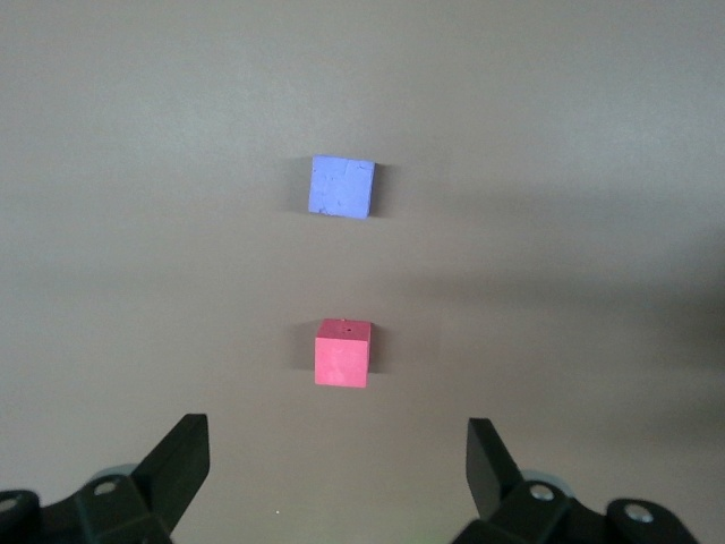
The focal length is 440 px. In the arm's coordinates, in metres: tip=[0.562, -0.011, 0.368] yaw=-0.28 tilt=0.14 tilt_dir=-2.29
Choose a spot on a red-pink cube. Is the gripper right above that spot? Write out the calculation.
Red-pink cube: at (342, 353)
Where the gripper would land: (376, 262)
Gap right in the image ≈ -0.037 m
Gap up in the image ≈ -0.094 m
Image right, in the arm's axes = (cos(yaw), sin(yaw)) = (cos(-0.28), sin(-0.28)) = (0.961, -0.276)
Image up, in the arm's axes = (-sin(yaw), cos(yaw)) = (0.276, 0.961)
Move = gap right × image right + gap up × image up = -0.037 × (0.961, -0.276) + (-0.094) × (0.276, 0.961) = (-0.062, -0.080) m
Target = tip + move = (0.562, -0.011) + (-0.062, -0.080) = (0.500, -0.091) m
Distance to move = √((-0.062)² + (-0.080)²) = 0.101 m
Lined up (within 0.02 m)? 0.101 ≥ 0.02, so no
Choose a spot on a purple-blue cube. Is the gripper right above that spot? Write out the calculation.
Purple-blue cube: at (342, 187)
Where the gripper would land: (376, 262)
Gap right in the image ≈ -0.031 m
Gap up in the image ≈ 0.090 m
Image right, in the arm's axes = (cos(yaw), sin(yaw)) = (cos(-0.28), sin(-0.28)) = (0.961, -0.276)
Image up, in the arm's axes = (-sin(yaw), cos(yaw)) = (0.276, 0.961)
Move = gap right × image right + gap up × image up = -0.031 × (0.961, -0.276) + 0.090 × (0.276, 0.961) = (-0.005, 0.095) m
Target = tip + move = (0.562, -0.011) + (-0.005, 0.095) = (0.557, 0.084) m
Distance to move = √((-0.005)² + 0.095²) = 0.095 m
Lined up (within 0.02 m)? 0.095 ≥ 0.02, so no
